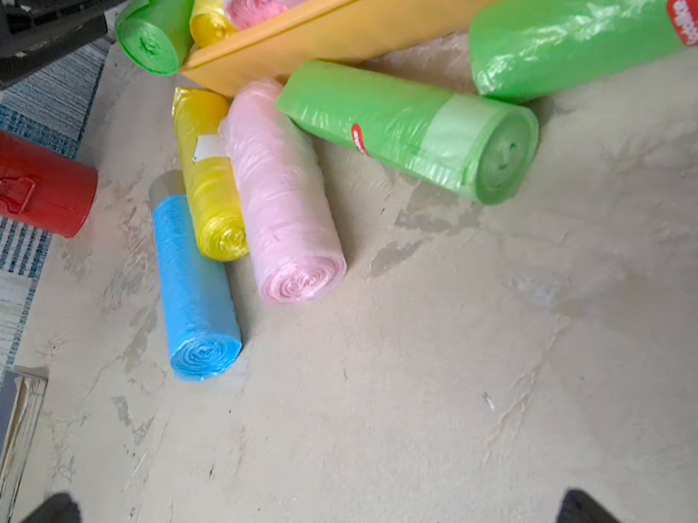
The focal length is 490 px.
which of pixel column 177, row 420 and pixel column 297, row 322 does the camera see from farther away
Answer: Pixel column 177, row 420 is the more distant one.
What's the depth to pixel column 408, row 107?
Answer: Maybe 23.3 cm.
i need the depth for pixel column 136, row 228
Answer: Estimated at 48.4 cm.
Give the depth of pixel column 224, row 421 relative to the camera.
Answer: Close to 31.7 cm.
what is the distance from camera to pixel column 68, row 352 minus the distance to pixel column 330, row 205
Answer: Around 19.8 cm deeper.
